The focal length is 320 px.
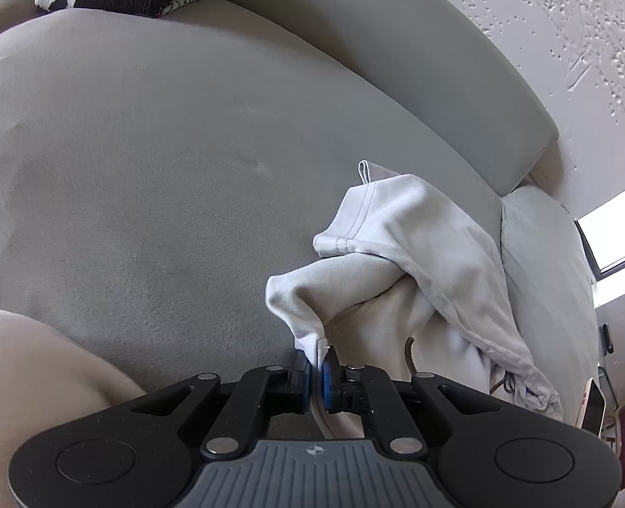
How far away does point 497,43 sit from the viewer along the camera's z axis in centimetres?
51.1

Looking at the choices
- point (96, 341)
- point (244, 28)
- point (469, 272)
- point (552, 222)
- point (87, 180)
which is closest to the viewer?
point (96, 341)

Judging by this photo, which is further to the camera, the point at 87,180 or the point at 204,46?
the point at 204,46

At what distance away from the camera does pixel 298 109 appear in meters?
0.304

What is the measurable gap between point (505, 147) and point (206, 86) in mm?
587

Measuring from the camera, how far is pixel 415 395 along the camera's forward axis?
8.1 centimetres

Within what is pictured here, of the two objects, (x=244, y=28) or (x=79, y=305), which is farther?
(x=244, y=28)

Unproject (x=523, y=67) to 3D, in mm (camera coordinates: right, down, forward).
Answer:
(498, -458, 522)

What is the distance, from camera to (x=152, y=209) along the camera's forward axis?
0.161 m

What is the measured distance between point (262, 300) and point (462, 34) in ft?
2.087

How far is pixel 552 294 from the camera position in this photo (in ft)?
1.321

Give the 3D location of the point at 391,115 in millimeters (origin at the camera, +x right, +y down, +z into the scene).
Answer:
(121, -215, 442)

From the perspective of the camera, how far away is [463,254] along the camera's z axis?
22.3 centimetres

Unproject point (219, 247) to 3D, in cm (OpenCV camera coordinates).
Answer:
(-5.3, -0.4, 17.2)

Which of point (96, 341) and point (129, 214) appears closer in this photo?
point (96, 341)

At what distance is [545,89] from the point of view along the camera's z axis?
0.530 m

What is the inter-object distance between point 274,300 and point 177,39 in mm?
324

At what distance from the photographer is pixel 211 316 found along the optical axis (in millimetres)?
149

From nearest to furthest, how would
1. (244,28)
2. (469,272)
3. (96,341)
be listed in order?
(96,341) → (469,272) → (244,28)

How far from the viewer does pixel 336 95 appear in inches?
14.74

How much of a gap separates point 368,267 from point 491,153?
0.562 m

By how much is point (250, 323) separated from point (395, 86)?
56.4cm

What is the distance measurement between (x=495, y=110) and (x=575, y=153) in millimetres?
361
